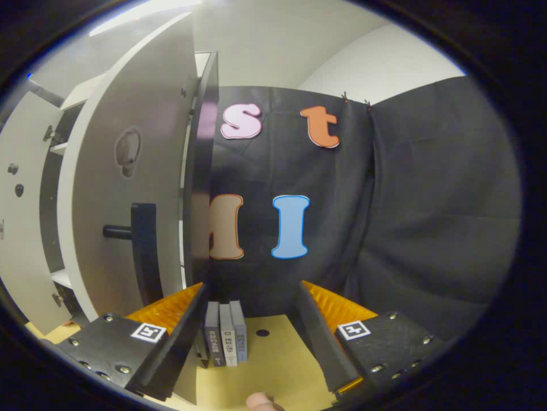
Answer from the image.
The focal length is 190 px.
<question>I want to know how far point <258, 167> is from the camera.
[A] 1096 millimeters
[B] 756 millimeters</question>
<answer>B</answer>
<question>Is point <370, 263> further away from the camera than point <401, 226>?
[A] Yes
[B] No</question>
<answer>A</answer>
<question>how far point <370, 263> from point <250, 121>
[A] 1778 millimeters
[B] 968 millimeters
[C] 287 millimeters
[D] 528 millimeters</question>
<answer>B</answer>
